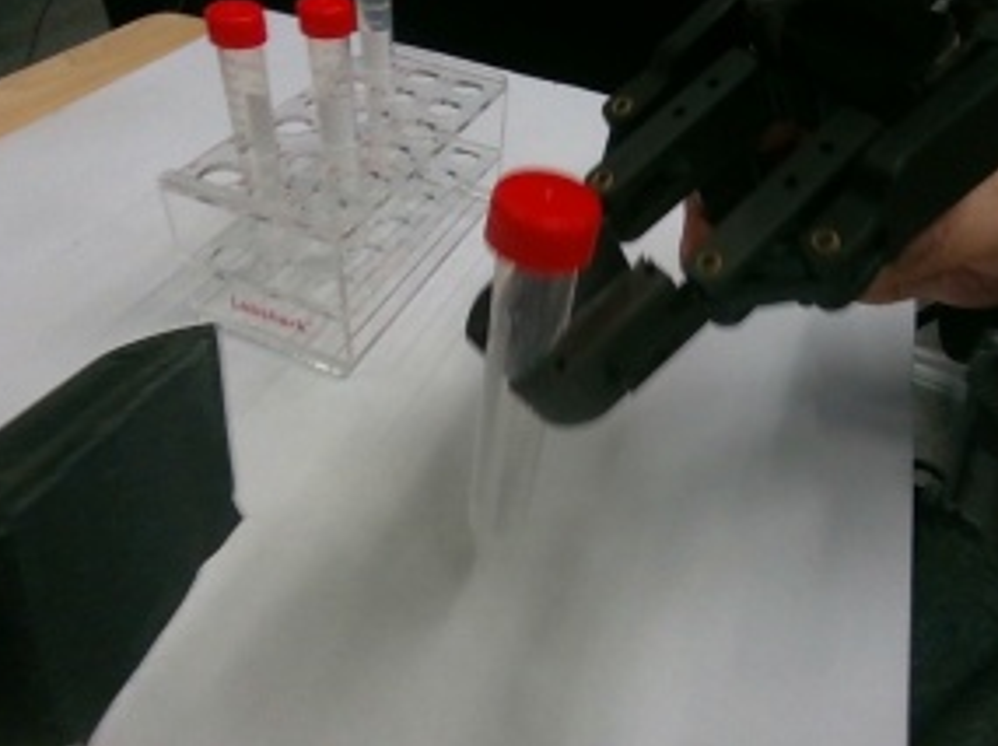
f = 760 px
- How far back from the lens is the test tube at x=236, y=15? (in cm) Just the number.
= 27.2
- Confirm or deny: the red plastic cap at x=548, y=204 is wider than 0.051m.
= no
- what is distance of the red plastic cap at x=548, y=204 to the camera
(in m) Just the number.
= 0.141
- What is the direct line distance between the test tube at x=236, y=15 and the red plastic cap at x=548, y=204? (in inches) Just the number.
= 7.5
